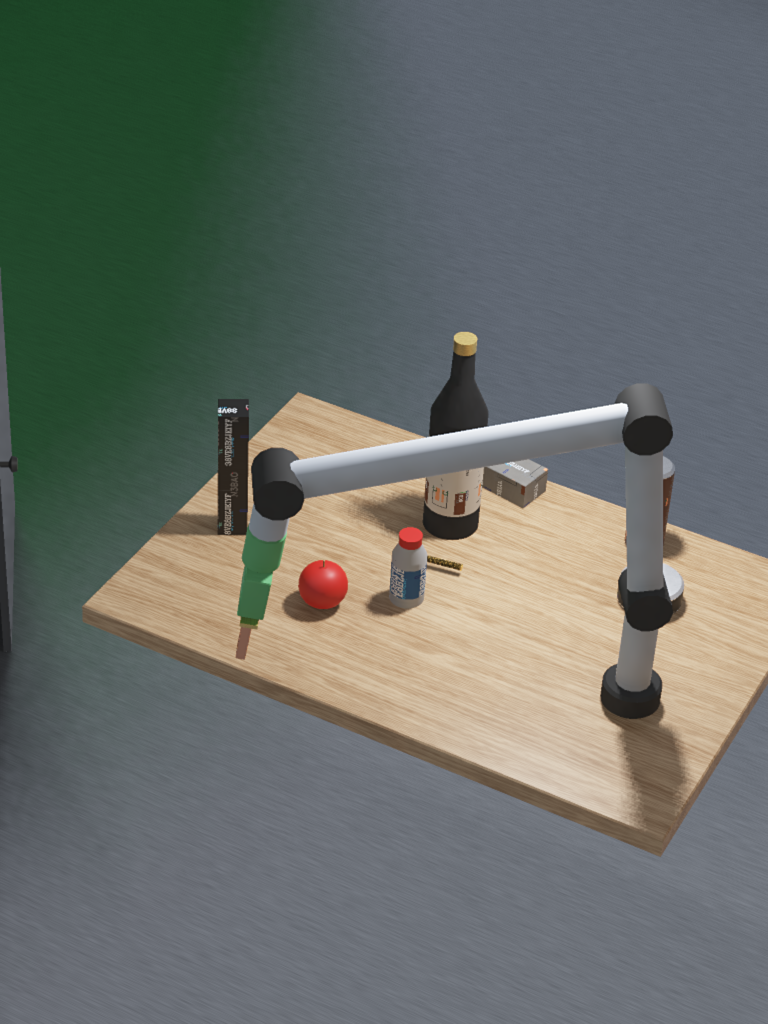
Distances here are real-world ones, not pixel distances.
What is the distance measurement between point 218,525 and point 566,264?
2273 millimetres

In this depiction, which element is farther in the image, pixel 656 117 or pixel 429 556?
pixel 656 117

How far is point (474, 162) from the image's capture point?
5.634 m

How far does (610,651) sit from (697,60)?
11.003ft

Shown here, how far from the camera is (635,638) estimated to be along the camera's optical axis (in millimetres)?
2892

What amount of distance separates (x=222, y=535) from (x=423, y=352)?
1.865 metres

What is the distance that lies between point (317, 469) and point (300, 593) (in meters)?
0.431

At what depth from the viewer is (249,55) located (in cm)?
600.1

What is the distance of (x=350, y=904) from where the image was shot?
3.786m

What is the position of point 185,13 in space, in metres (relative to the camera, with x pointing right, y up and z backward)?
(-0.511, 1.283, -6.164)

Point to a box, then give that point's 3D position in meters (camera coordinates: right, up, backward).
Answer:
(516,481), at (0.180, 0.042, -3.259)

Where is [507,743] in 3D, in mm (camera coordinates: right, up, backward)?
(150, -281, -2911)

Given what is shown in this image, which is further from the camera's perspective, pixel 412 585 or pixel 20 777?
pixel 20 777

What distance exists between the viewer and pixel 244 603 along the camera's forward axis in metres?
2.772

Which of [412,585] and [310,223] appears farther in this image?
[310,223]

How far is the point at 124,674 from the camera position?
4.183 meters

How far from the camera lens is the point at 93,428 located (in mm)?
4743

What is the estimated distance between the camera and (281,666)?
9.848ft
